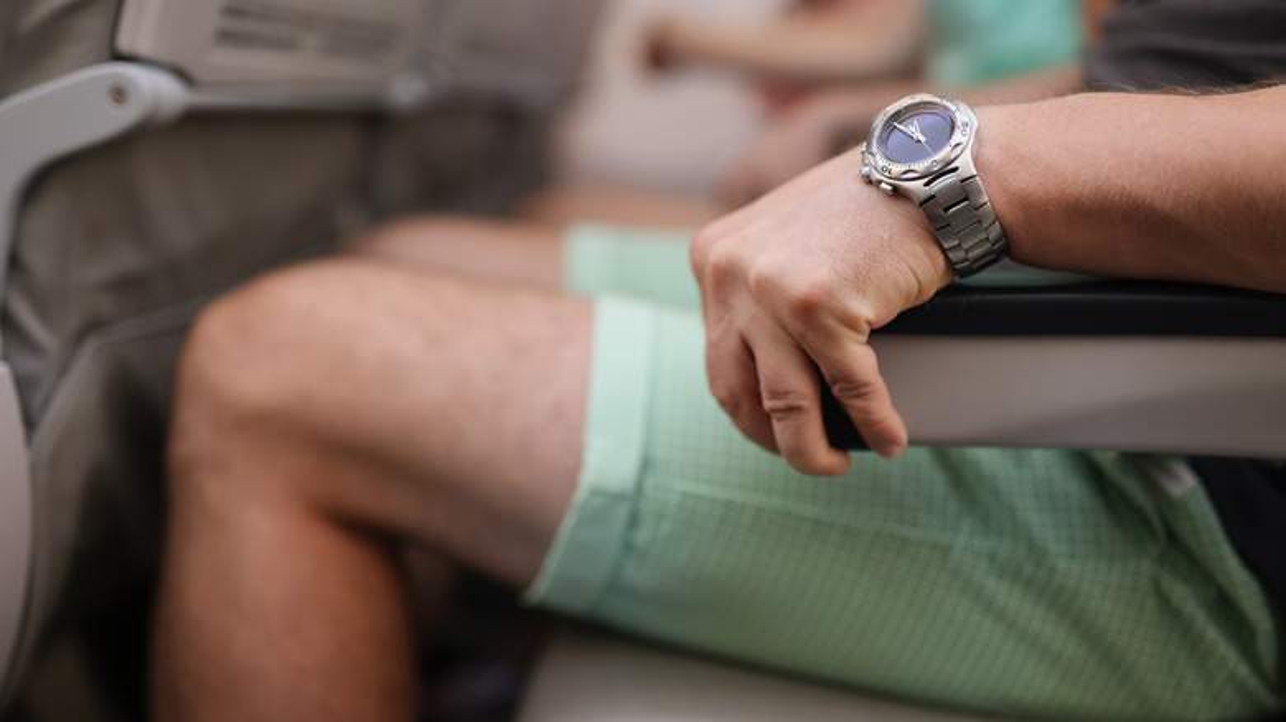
Could you estimate how far the silver watch case at (x=927, y=167) is from the camera in inches? Digits only.

14.1

the depth at the point at (x=805, y=228) in inches? Digits only.

14.8

Depth of the blue watch dial at (x=915, y=134) from the viewer in inches? Digits only.

14.6

Are the camera and the point at (x=305, y=594) separated by more than 40 inches? (yes/no)

No.

Report the depth value at the wristwatch at (x=937, y=175). Measure in inches. Digits only.

14.1

